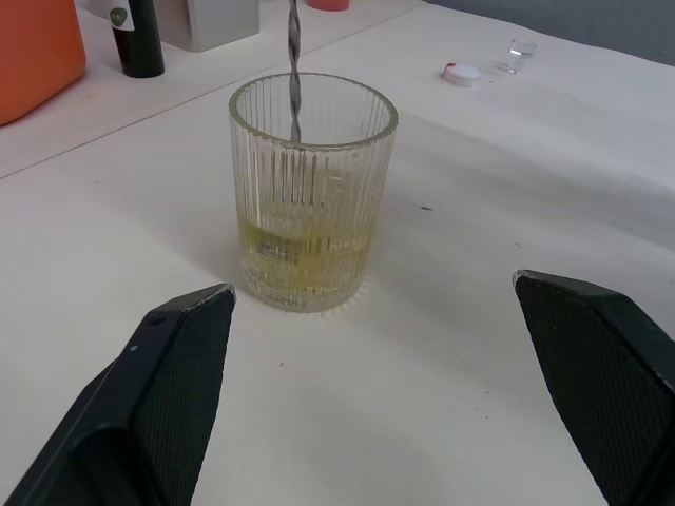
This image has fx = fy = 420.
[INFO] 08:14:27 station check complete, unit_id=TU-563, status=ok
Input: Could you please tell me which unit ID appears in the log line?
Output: The unit ID is TU-563.
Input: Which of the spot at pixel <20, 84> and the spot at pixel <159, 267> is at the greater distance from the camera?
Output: the spot at pixel <20, 84>
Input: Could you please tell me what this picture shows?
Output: A ribbed clear glass holding some pale yellow liquid and a thin twisted metal rod stands on a white surface, with two dark gripper fingers in the foreground.
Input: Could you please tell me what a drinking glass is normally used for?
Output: It is normally used for holding a beverage so that someone can drink it.
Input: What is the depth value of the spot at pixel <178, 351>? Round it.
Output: around 7cm
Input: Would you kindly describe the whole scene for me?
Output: Two dark gripper fingers reach in from the bottom of the view over a white surface, with a ribbed glass of pale yellow liquid standing beyond them and a twisted metal rod dipping into it. Behind the glass are part of an orange object, the lower part of a dark bottle-like object, a grey box-like object and something red. Towards the upper right are a small red and white round item and a tiny clear, glass-like object.
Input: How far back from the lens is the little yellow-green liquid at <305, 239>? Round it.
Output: around 18cm
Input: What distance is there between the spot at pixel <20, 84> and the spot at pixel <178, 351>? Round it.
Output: around 33cm
